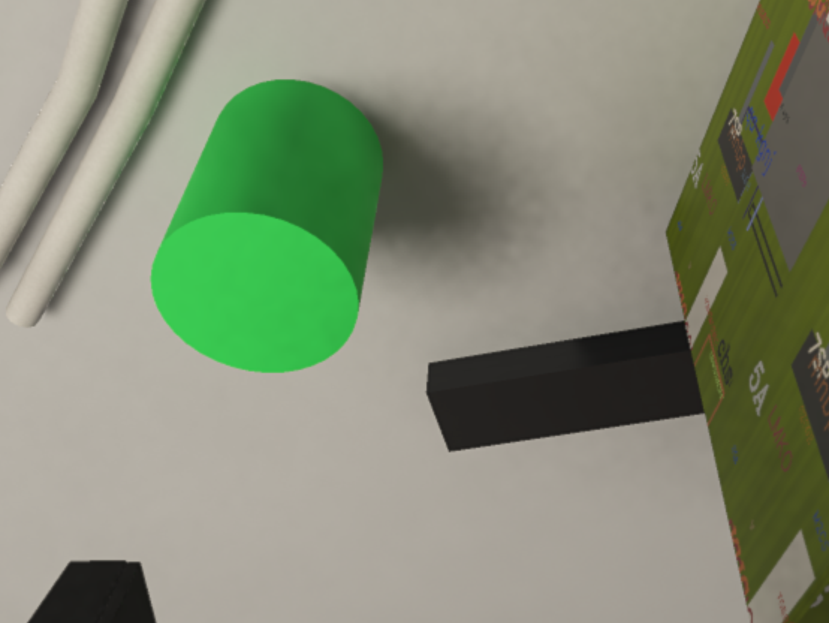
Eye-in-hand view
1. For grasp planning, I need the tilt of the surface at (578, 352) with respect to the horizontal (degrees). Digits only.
90
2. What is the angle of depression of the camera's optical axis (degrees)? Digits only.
50
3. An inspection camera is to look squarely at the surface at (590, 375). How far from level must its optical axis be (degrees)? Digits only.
89
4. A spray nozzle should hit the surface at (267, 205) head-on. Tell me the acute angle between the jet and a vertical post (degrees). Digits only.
90
